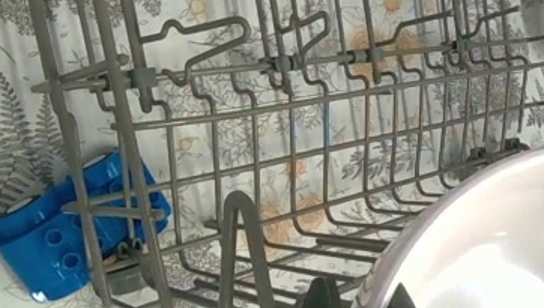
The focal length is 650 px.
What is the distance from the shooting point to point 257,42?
0.486 m

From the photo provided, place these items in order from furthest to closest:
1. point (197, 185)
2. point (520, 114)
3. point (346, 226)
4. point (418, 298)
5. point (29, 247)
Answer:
point (520, 114) > point (346, 226) > point (197, 185) > point (29, 247) > point (418, 298)

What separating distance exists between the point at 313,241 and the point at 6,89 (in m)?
0.236

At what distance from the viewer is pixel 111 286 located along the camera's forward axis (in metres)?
0.393

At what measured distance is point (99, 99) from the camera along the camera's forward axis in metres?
0.405

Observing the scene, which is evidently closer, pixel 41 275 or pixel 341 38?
pixel 41 275

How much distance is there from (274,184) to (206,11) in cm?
13.1

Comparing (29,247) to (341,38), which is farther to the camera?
(341,38)

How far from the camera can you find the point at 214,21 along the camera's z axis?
1.532 ft

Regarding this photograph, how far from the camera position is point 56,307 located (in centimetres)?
40.8

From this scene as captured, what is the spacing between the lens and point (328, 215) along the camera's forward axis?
1.689 ft

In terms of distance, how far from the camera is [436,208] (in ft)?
0.409

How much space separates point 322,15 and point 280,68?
0.188ft

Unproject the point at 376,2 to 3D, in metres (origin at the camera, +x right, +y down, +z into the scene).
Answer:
(0.089, -0.127, 0.545)

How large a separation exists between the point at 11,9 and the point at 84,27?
39 mm

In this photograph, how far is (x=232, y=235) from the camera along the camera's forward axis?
17.78 inches

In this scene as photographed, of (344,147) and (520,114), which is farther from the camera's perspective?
(520,114)

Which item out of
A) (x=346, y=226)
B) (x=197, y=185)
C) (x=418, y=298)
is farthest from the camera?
(x=346, y=226)

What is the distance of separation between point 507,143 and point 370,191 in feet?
0.629

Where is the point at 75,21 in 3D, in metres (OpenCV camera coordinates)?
(-0.114, -0.078, 0.418)

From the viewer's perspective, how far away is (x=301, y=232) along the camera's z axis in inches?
19.60

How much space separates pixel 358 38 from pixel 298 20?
63 mm

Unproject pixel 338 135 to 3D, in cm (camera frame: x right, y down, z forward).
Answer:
(5.6, -1.4, 52.3)
